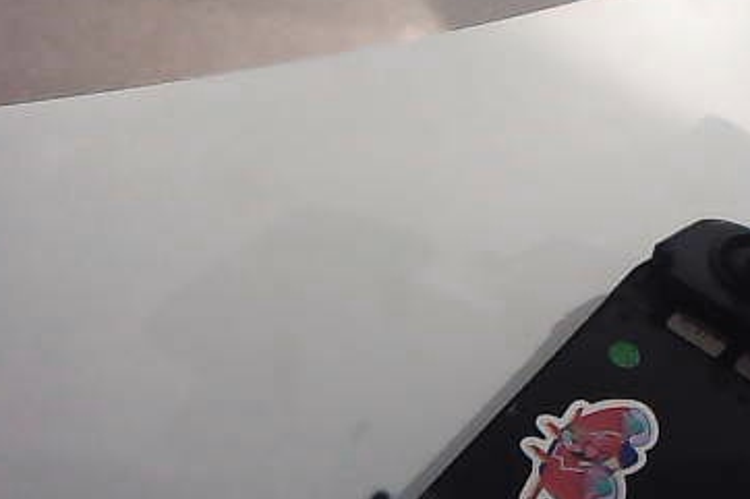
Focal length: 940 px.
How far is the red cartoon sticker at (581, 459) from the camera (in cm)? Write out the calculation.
Real size: about 3.5 cm
Opposite edges: (529, 459), (645, 459)
Apparent size = 645 - 529 = 116 px
Distance from the camera = focal length * real size / apparent size = 940 * 3.5 / 116 = 28.4 cm
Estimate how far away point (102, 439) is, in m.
0.278
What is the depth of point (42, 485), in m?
0.267
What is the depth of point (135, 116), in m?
0.366
